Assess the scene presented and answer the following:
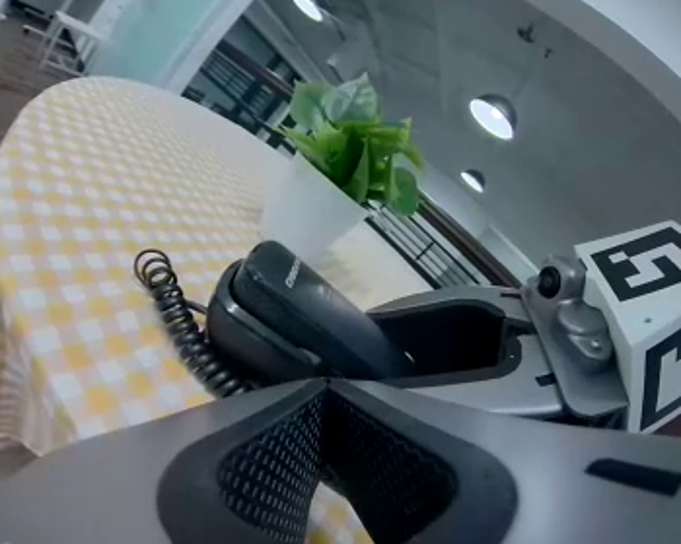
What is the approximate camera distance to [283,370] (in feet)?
0.456

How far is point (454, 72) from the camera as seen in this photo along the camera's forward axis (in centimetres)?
391.1

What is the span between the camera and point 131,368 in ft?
0.362

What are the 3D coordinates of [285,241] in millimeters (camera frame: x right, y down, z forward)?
(-57, -31, 300)

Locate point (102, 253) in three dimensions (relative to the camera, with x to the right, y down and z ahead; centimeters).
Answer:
(-13.2, -0.7, 13.6)

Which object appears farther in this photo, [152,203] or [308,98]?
[308,98]

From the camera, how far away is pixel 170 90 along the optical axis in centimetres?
130.5

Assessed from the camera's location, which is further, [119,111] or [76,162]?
[119,111]

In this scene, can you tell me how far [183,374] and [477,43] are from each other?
14.957 ft

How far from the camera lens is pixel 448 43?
3.380 m

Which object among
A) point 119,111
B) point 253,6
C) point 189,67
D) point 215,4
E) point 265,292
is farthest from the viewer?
point 253,6

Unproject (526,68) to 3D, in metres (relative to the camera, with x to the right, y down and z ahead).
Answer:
(2.347, -2.423, 2.794)

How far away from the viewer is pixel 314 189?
269 millimetres

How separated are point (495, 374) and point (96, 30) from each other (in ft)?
11.096

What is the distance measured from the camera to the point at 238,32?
4.055 meters

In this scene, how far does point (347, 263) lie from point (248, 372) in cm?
34.4

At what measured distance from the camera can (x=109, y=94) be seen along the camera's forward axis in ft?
0.899

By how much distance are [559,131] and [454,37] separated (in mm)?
1958

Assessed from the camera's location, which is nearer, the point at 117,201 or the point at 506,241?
the point at 117,201

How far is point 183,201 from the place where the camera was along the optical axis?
0.790 feet

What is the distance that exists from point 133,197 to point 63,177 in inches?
2.12

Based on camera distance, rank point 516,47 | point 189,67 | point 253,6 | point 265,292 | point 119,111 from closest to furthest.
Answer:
point 265,292 < point 119,111 < point 189,67 < point 516,47 < point 253,6

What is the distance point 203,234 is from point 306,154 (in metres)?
0.118
